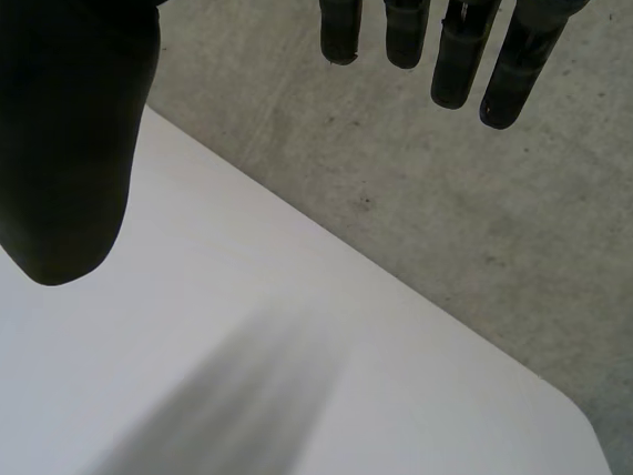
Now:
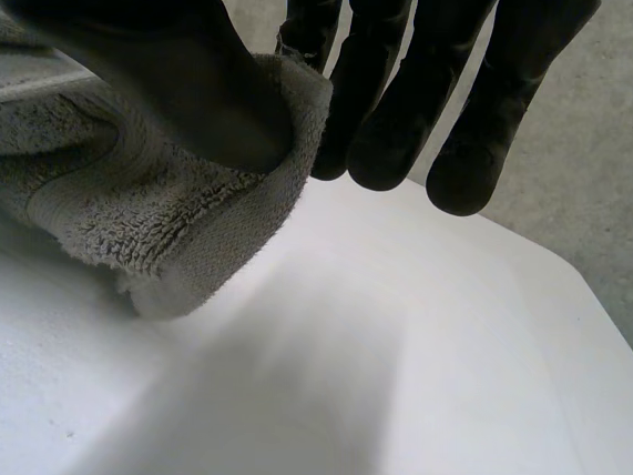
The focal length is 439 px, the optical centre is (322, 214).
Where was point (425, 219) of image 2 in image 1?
[442, 370]
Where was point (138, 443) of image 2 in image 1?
out of view
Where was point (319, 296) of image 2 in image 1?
out of view
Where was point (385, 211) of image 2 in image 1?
[404, 366]
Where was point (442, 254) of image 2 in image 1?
[458, 431]
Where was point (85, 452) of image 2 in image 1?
out of view
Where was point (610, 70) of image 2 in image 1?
out of view
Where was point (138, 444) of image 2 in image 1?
out of view
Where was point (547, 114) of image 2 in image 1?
[575, 261]
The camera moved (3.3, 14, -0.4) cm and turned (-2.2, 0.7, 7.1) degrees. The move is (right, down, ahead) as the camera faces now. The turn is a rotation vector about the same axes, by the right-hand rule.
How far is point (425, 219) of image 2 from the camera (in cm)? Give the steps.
In image 1: (442, 370)
Lens distortion: small
Without the rotation = (442, 370) rotated by (2.2, -0.7, -7.1) degrees = (452, 335)
Disparity in y = 335 - 219 = 116 px
Pixels from centre = 335 - 214 = 121 px
Depth = (focal length × move down - pixels from centre × move ahead) / disparity = (439 × 14 - 121 × (-0.4)) / 116 = (6146 - (-48.4)) / 116 = 6194.4 / 116 = 53.4 cm
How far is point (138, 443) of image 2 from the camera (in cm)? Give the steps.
In image 1: out of view, so can't triangulate
Depth by eye ≈ 15.1 cm
